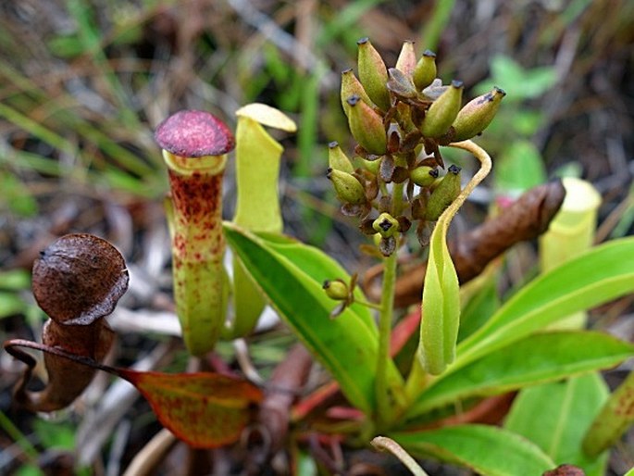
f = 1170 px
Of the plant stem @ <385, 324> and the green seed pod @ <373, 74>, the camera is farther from the plant stem.
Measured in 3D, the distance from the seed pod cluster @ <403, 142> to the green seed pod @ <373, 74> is 2.0 cm.
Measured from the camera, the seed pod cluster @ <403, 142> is 31.1 cm away.
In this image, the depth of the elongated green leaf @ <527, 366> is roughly 38.8 cm.
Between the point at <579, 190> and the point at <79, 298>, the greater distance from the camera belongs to the point at <579, 190>.
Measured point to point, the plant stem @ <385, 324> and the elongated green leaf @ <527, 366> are 5.9 cm apart.
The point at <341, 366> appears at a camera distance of 38.2 cm.
